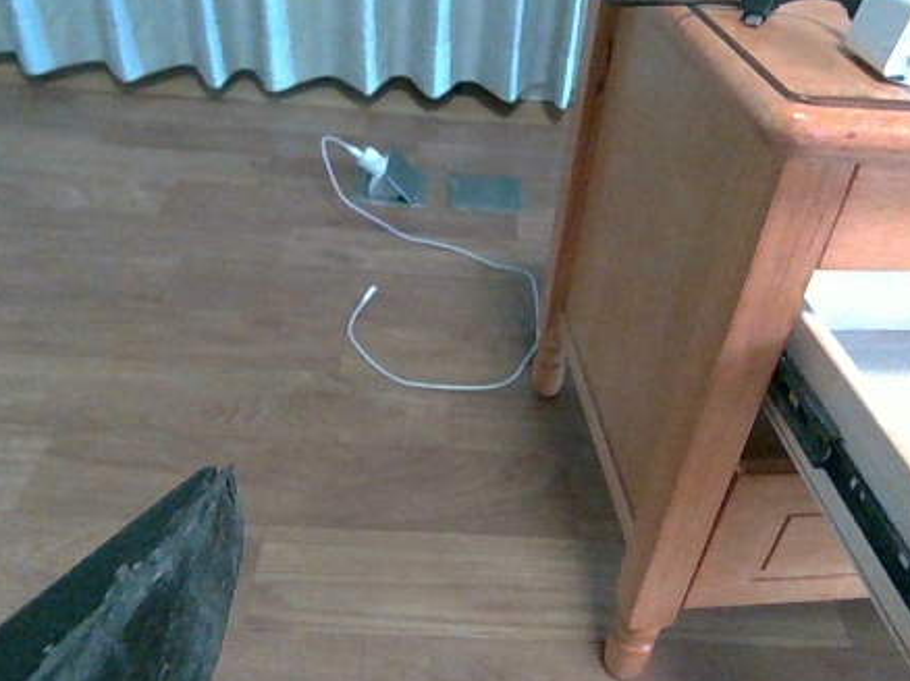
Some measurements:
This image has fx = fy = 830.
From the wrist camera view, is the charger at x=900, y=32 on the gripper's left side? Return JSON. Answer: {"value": false}
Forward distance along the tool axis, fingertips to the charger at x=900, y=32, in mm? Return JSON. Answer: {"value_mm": 318}
